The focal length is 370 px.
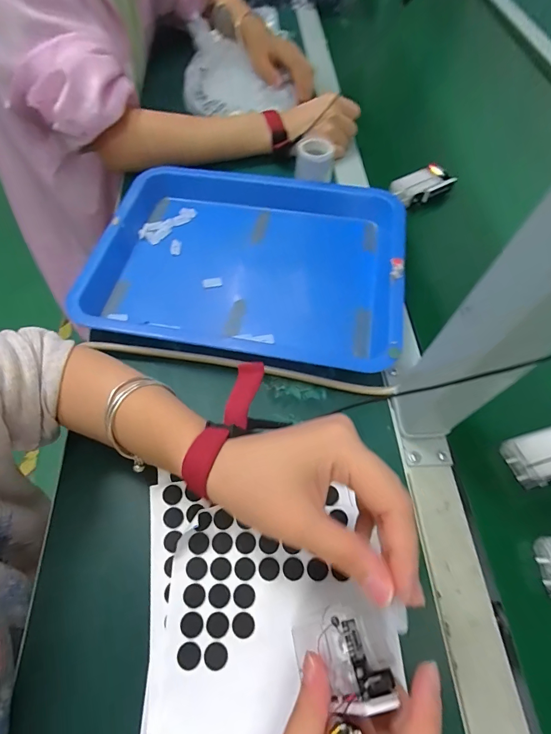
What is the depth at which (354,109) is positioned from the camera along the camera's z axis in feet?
1.74

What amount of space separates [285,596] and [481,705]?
0.14 m

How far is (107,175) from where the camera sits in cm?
59.4

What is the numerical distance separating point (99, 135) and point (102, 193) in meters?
0.14

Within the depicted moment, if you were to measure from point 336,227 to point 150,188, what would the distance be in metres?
0.24

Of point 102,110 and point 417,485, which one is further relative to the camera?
point 102,110

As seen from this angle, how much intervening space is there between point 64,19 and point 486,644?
72.7 centimetres

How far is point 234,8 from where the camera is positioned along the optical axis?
63.2 cm

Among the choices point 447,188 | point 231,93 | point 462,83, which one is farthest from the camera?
point 462,83

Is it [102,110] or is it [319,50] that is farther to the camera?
[319,50]

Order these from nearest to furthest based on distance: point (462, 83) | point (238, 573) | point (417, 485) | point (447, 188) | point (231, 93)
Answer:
point (238, 573)
point (417, 485)
point (447, 188)
point (231, 93)
point (462, 83)

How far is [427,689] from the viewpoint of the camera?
152 mm

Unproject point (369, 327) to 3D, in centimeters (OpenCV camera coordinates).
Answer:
(9.2, -3.7, 38.1)

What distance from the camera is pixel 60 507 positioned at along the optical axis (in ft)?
0.93

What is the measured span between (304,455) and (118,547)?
0.667 feet

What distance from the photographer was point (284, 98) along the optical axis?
0.58 m

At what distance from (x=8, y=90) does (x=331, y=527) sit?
0.63 metres

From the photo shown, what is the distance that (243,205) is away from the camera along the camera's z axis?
48.6 cm

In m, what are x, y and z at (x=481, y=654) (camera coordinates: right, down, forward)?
(0.139, 0.198, 0.250)

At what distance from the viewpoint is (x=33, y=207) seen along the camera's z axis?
2.235ft

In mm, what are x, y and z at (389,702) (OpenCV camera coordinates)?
(49, 147, 156)

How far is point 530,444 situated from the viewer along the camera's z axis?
1.055 ft

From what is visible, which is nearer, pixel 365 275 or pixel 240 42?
pixel 365 275
